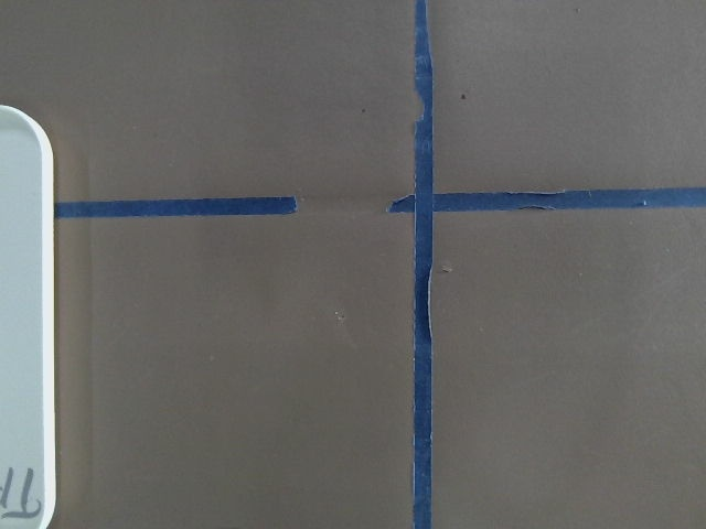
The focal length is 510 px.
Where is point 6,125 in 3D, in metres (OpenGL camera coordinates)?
(-0.214, 0.085, -0.312)

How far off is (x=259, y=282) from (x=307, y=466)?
0.108m

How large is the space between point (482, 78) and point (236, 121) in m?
0.140

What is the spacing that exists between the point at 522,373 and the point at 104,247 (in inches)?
9.93

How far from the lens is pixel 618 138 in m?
0.267

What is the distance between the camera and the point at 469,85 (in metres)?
0.278

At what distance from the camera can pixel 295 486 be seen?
0.291 metres

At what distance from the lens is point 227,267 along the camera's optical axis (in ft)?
0.973

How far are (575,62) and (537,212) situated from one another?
0.082m

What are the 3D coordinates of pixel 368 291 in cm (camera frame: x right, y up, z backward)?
(0.8, -1.6, -28.5)

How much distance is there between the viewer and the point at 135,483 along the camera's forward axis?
11.97 inches

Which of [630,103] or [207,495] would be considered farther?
[207,495]

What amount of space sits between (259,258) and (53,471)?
184 millimetres

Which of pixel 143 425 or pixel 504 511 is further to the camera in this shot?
pixel 143 425

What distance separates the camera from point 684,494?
263mm

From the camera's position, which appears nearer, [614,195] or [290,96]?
[614,195]

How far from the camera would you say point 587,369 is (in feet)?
0.885

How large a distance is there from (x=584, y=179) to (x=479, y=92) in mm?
73

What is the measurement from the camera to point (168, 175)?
0.989 feet

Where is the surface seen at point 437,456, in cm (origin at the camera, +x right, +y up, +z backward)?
(4.6, -10.7, -28.0)

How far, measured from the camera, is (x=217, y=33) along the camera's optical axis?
0.298 m
